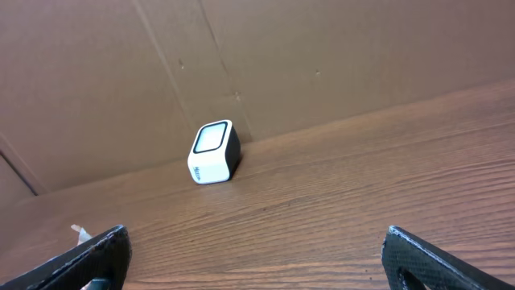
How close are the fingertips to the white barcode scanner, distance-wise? 427 millimetres
